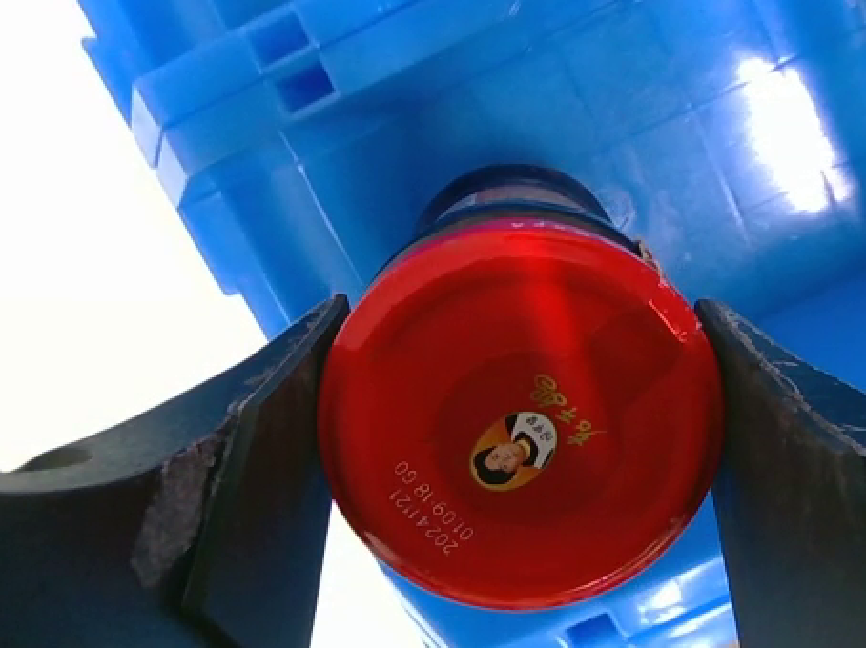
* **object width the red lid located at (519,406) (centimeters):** 6.3
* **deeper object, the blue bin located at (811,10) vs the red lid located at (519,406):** blue bin
